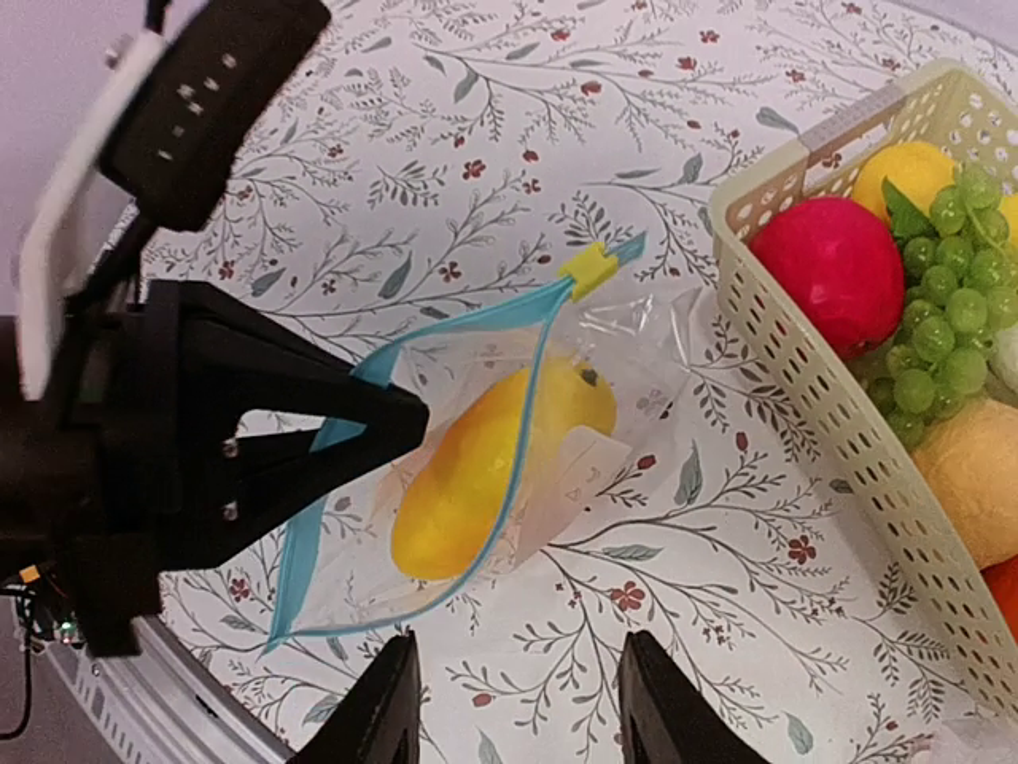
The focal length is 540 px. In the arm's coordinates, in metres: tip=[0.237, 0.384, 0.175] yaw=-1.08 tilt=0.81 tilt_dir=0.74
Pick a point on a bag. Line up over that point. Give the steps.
Bag: at (379, 569)
Where the gripper would land: (604, 596)
Offset right in the image ≈ -0.120 m
Offset up in the image ≈ 0.014 m
Image right, in the arm's axes = (cos(yaw), sin(yaw)) = (cos(-1.08), sin(-1.08)) = (0.471, -0.882)
Image up, in the arm's axes = (-sin(yaw), cos(yaw)) = (0.882, 0.471)
Move = offset right · image right + offset up · image up = -0.120 · (0.471, -0.882) + 0.014 · (0.882, 0.471) = (-0.044, 0.112) m
Target = tip + move = (0.237, 0.384) + (-0.044, 0.112) = (0.193, 0.496) m
Length of the move = √((-0.044)² + 0.112²) = 0.120 m
Lined up before moving (within 0.02 m)? 0.120 ≥ 0.02, so no
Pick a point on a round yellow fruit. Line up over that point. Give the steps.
Round yellow fruit: at (916, 167)
Where the gripper would land: (604, 596)
Offset right in the image ≈ 0.184 m
Offset up in the image ≈ 0.183 m
Image right, in the arm's axes = (cos(yaw), sin(yaw)) = (cos(-1.08), sin(-1.08)) = (0.471, -0.882)
Image up, in the arm's axes = (-sin(yaw), cos(yaw)) = (0.882, 0.471)
Move = offset right · image right + offset up · image up = 0.184 · (0.471, -0.882) + 0.183 · (0.882, 0.471) = (0.248, -0.076) m
Target = tip + move = (0.237, 0.384) + (0.248, -0.076) = (0.485, 0.308) m
Length of the move = √(0.248² + (-0.076)²) = 0.259 m
Lined up before moving (within 0.02 m)? 0.259 ≥ 0.02, so no
